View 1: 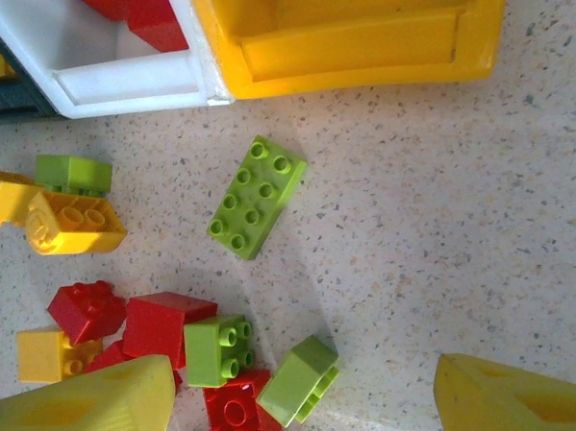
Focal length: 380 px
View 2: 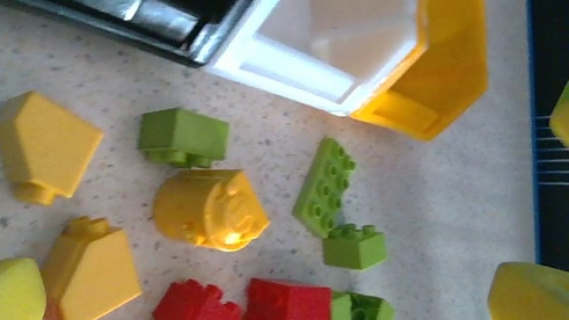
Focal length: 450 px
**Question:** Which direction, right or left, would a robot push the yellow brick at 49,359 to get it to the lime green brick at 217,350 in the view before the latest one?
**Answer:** Right.

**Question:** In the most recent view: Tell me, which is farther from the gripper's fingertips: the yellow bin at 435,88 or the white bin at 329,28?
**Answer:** The yellow bin.

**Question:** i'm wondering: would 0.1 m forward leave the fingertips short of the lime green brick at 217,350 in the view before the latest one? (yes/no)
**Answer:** No.

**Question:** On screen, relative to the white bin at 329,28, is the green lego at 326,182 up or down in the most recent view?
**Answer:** Down.

